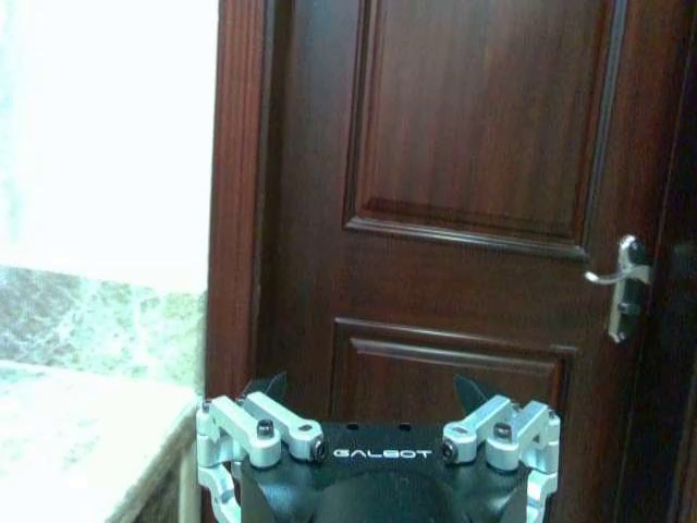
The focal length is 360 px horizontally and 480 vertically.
The actual distance between the spot at (576, 266) and the spot at (323, 376) is close to forty-six centimetres.
The vector from the spot at (288, 300) to the spot at (349, 220) has a length of fifteen centimetres.
As the crow flies, the spot at (512, 277) to the spot at (40, 173) is seventy-four centimetres.
The spot at (576, 266) is at a depth of sixty-one centimetres.
The spot at (607, 161) sits fifty-nine centimetres from the camera.
